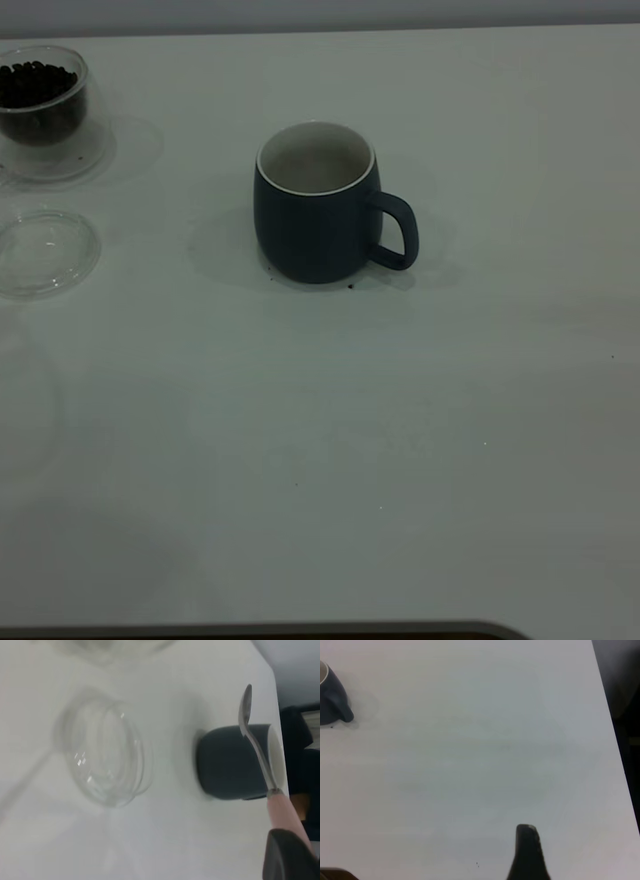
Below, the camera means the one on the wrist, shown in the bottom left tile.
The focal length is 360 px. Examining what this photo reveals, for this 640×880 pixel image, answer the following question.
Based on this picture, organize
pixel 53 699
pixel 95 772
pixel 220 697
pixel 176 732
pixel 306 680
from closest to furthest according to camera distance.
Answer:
pixel 53 699, pixel 95 772, pixel 176 732, pixel 220 697, pixel 306 680

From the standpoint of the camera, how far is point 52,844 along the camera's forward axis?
0.758 ft

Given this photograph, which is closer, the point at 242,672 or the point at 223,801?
the point at 223,801

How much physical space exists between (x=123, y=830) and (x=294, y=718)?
119.2 centimetres

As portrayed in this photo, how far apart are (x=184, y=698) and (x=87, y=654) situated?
0.171 m

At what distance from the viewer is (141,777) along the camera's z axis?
331mm

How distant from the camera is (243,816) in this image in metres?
0.578

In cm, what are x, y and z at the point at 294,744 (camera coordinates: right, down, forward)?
(51.0, -5.8, 138.9)

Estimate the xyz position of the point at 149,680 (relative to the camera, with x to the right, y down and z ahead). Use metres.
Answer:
(-0.010, -0.080, 0.373)

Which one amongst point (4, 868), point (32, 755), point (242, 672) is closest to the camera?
point (4, 868)

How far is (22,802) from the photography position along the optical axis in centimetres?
21.6

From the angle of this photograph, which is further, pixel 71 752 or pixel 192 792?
pixel 192 792

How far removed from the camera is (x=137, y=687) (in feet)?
1.152

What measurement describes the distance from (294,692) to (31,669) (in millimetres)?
1125

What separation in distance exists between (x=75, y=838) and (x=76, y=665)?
0.420 ft

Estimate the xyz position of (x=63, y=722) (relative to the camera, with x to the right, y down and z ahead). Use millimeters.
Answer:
(-67, -26, 256)

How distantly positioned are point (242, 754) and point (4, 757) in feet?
0.881

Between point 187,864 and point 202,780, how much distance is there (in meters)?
0.104

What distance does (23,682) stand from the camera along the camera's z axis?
233mm

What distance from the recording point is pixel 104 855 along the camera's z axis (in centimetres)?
27.1

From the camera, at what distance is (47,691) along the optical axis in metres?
0.249

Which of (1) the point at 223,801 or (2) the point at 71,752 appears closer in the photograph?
(2) the point at 71,752

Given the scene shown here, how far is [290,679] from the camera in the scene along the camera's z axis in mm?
1105
